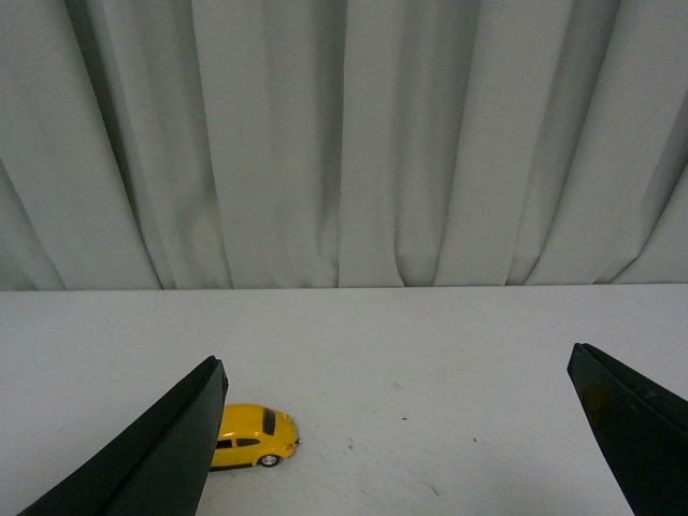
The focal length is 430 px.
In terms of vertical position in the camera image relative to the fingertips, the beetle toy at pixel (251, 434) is further down.
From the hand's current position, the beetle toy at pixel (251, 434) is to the left.
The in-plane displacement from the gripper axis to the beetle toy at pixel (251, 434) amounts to 8.4 centimetres left and 22.4 centimetres down.
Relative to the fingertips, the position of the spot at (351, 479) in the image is lower.
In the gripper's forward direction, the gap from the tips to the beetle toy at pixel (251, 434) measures 15.4 centimetres.
